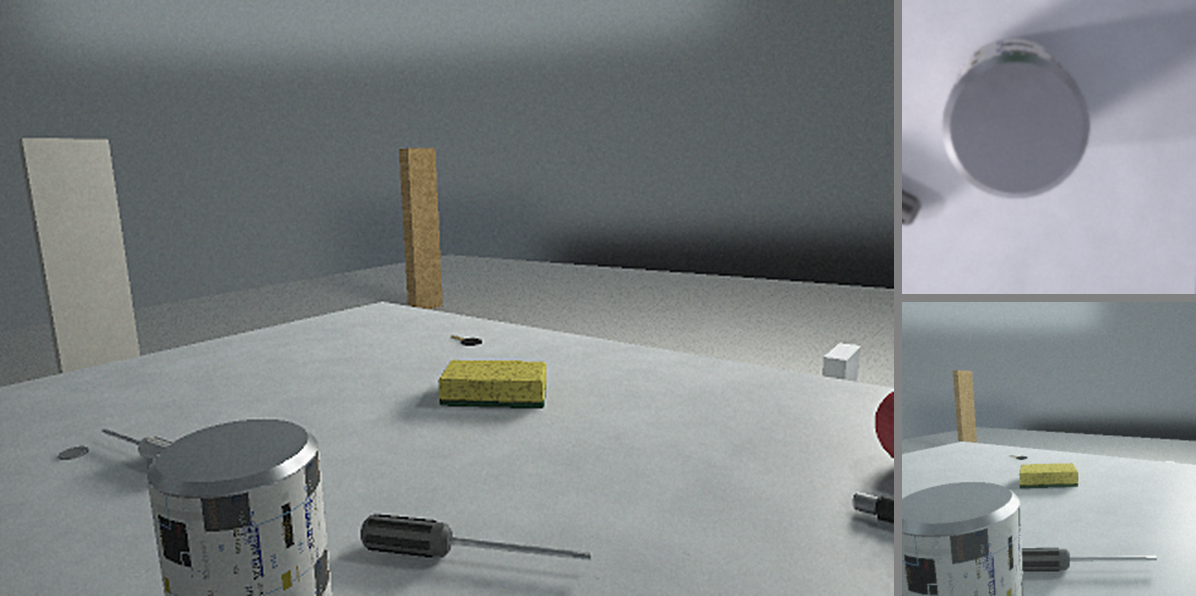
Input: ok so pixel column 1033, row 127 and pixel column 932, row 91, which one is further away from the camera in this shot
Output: pixel column 932, row 91
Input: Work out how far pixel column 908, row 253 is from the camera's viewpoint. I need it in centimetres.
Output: Close to 48.9 centimetres.
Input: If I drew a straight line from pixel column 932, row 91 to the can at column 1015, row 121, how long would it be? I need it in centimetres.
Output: approx 12.1 centimetres
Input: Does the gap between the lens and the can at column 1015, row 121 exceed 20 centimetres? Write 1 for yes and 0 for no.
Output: 1
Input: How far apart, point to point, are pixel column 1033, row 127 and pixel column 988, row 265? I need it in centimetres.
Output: About 16.2 centimetres.
